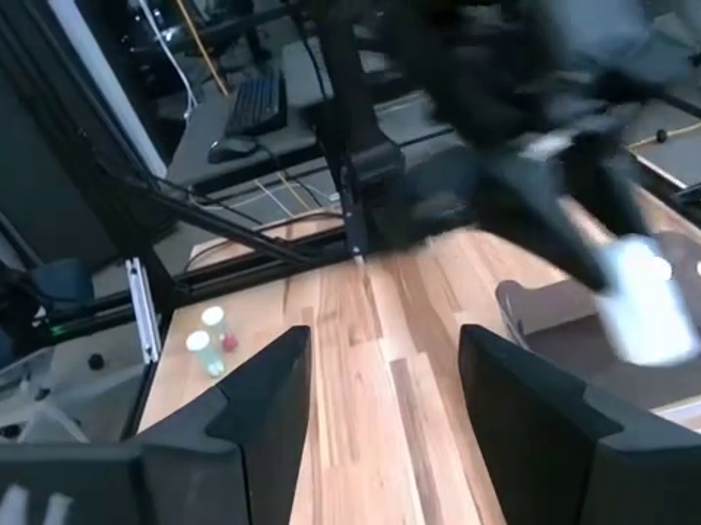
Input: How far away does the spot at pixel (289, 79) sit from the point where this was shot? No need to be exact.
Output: 45 inches
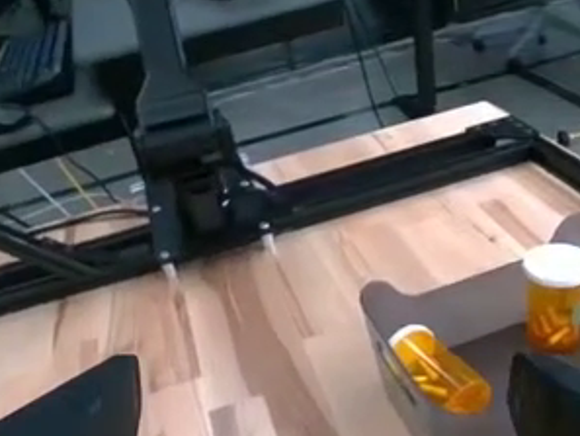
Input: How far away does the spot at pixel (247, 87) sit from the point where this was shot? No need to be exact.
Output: 148 inches
